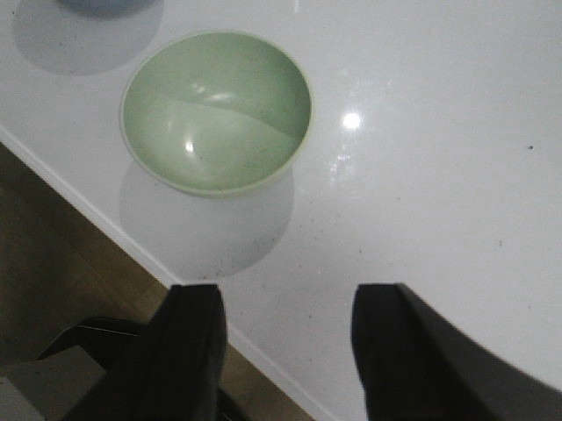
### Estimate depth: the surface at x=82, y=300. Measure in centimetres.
About 109.7 cm from the camera.

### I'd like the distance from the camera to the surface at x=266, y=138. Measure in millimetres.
I'd say 342 mm.

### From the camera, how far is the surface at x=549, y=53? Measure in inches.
The depth is 15.3 in.

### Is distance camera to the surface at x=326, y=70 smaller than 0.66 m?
Yes.

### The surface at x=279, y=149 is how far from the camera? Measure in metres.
The camera is 0.334 m from the surface at x=279, y=149.

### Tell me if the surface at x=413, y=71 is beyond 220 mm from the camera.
Yes.

